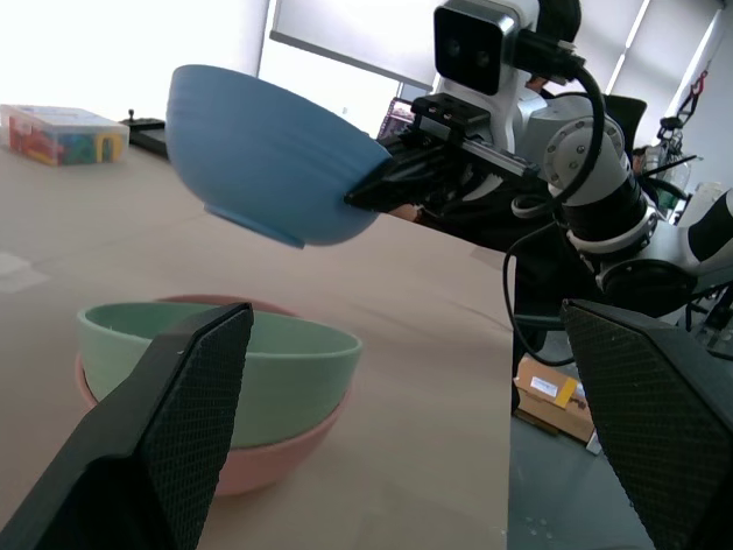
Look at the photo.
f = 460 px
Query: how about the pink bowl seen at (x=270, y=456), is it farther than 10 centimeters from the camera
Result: yes
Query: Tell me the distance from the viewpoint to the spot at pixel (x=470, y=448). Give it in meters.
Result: That's 0.307 meters.
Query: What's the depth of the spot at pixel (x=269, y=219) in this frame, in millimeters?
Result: It's 254 millimeters away.
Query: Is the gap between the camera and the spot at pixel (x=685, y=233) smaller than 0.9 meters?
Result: yes
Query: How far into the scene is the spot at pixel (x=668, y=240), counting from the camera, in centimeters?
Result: About 37.5 centimeters.
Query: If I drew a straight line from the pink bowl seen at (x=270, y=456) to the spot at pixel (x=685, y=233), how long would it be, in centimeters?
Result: About 37.7 centimeters.
